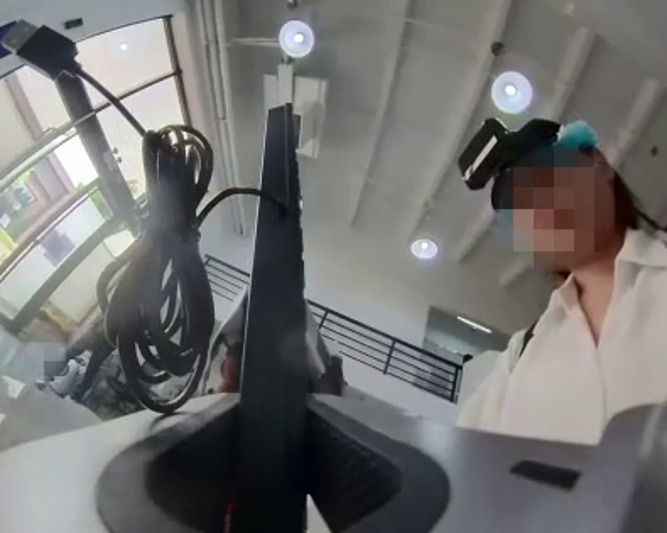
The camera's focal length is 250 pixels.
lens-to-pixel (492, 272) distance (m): 6.84
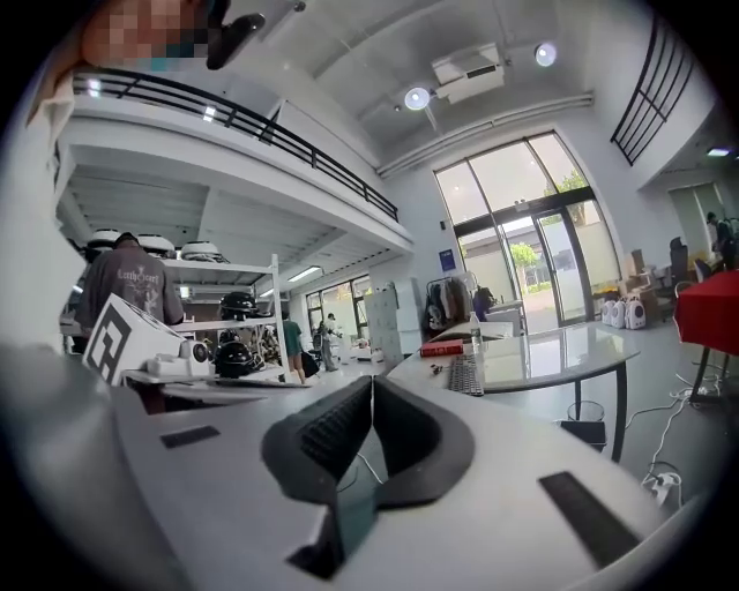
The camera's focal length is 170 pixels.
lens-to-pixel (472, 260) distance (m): 3.68
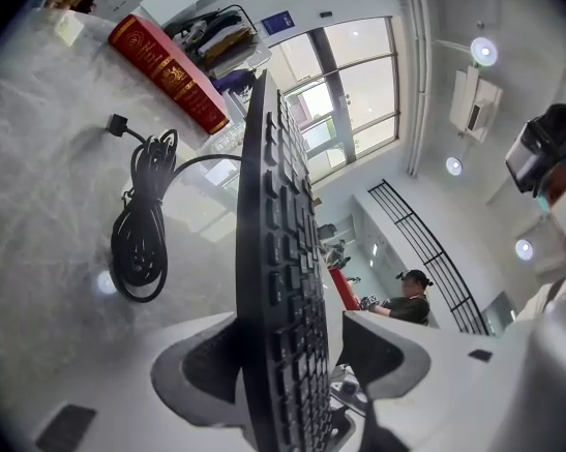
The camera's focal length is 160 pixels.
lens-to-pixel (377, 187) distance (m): 4.99
